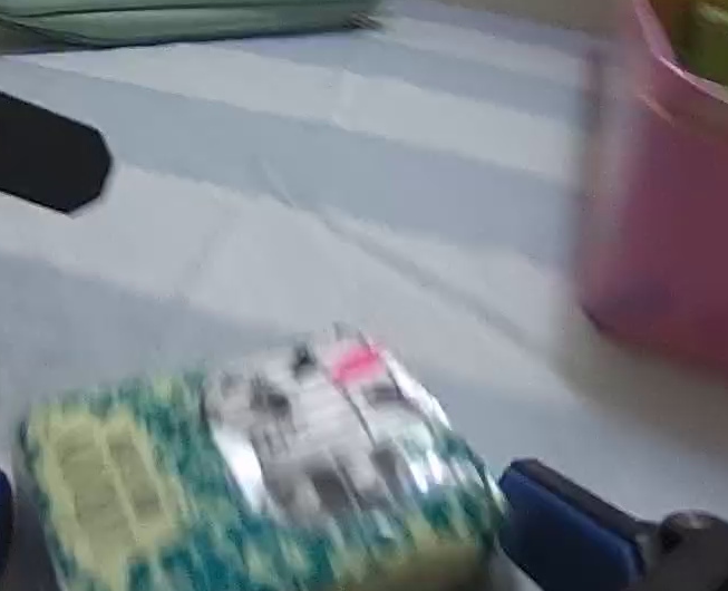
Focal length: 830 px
What depth would a depth sensor at the camera report for the spot at pixel (x=408, y=329)? (in centimeters) Just the number.
Answer:
22.8
Can you tell if the spot at pixel (x=448, y=171) is closer to the camera than the spot at pixel (x=322, y=68)? True or false?
Answer:
True
How distant is the spot at pixel (x=372, y=200) from the spot at pixel (x=322, y=68)? (in centimeters) Just the number.
Answer:
12.3
I need to know which of the spot at pixel (x=216, y=106) and the spot at pixel (x=600, y=311) is farther from the camera.
Answer:
spot at pixel (x=216, y=106)
I want to know how far the spot at pixel (x=41, y=251) is from the spot at pixel (x=216, y=106). (in centimeters) Just the number.
Answer:
12.1
dist the spot at pixel (x=408, y=329) to the spot at pixel (x=448, y=171)? (in centimeters) Just the number.
Answer:
10.1
Note to self: check how much farther the spot at pixel (x=372, y=200) is from the camera than the spot at pixel (x=41, y=251). (in centimeters) Just the number.
Answer:
4.9
